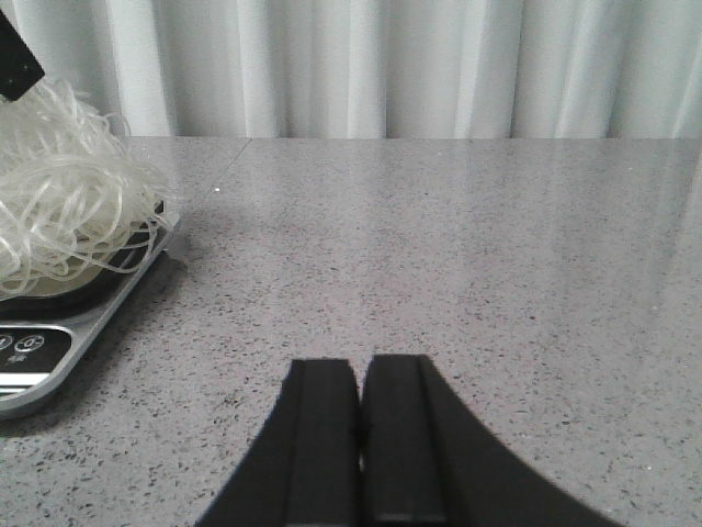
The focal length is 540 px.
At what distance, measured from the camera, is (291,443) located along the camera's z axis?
81 mm

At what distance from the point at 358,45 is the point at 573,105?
27.5cm

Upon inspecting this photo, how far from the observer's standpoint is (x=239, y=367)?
0.268 meters

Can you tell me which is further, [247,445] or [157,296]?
[157,296]

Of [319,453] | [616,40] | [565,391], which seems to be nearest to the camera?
[319,453]

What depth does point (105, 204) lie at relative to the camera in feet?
1.017

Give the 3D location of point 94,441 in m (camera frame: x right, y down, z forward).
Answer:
(-0.104, 0.079, 0.224)

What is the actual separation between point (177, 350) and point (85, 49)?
1.834ft

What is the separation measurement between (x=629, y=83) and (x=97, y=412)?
68.8cm

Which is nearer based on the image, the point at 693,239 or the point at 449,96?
the point at 693,239

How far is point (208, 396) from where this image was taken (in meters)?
0.249

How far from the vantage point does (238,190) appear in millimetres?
508

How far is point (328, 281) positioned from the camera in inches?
13.66

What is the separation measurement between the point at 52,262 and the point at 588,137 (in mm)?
626

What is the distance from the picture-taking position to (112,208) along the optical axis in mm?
314

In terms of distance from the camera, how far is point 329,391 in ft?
0.310

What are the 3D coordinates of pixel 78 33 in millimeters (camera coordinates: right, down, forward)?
(-332, -268, 672)

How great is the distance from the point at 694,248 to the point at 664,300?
0.094 metres

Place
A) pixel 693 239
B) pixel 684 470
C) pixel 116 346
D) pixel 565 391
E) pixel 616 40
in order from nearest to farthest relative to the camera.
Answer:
pixel 684 470, pixel 565 391, pixel 116 346, pixel 693 239, pixel 616 40

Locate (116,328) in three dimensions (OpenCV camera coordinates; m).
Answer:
(-0.127, 0.043, 0.298)

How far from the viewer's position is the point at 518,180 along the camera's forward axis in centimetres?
53.1

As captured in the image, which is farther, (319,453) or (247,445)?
(247,445)

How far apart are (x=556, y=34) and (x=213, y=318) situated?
1.819ft
